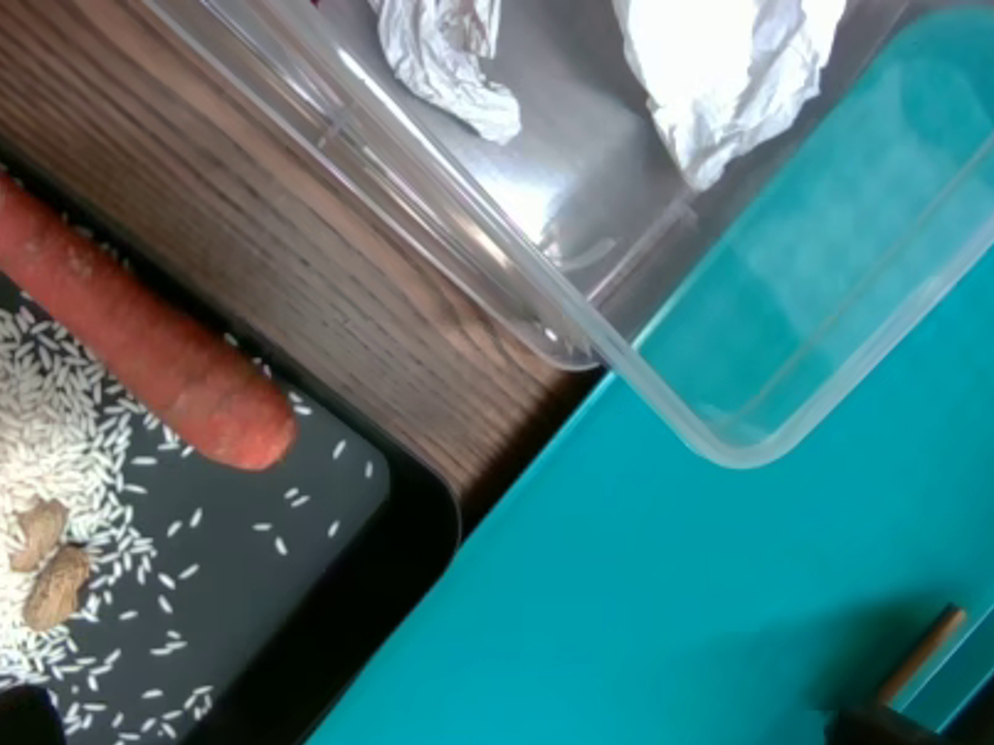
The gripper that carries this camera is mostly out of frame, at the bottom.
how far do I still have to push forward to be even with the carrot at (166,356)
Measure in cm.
12.9 cm
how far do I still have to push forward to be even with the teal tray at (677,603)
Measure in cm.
20.1 cm
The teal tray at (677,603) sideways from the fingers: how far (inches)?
3.8 in right
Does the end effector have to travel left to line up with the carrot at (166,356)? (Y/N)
Y
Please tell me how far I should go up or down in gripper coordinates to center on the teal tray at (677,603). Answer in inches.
5.3 in down
